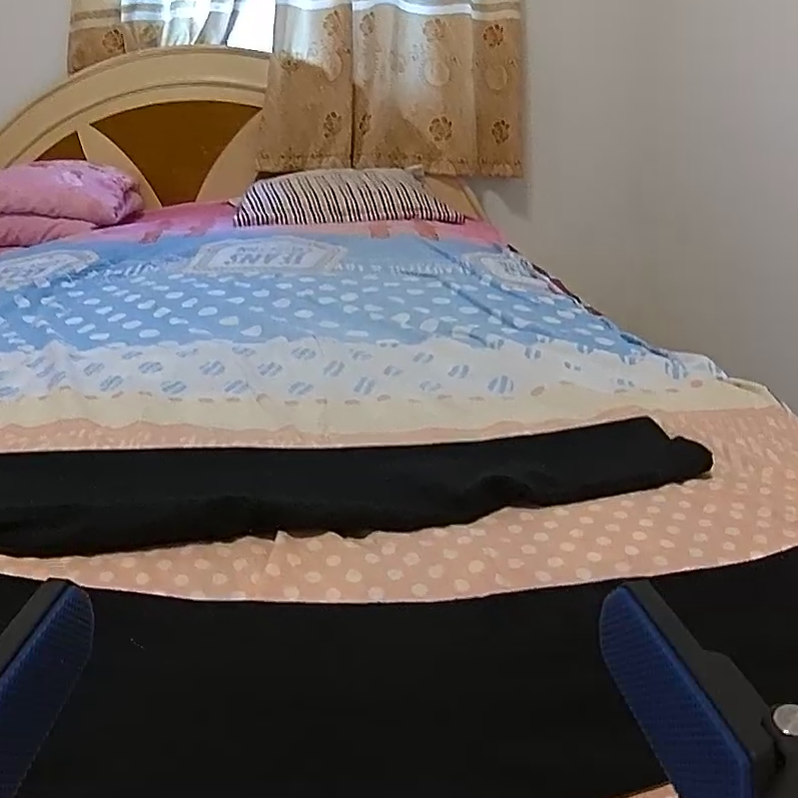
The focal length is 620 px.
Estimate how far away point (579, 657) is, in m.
0.281
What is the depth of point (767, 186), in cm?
126.6
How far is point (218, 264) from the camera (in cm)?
117.0
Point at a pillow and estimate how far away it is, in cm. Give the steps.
Location: (317, 193)
Opposite edges: (242, 198), (434, 195)
Size in the image = sqrt((434 - 242)^2 + (198 - 195)^2) = 192 px
Real size: about 53.5 cm
Depth = focal length * real size / size in the image = 620 * 53.5 / 192 = 172.8 cm
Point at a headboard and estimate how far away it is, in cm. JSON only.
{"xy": [167, 116], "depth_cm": 177.8}
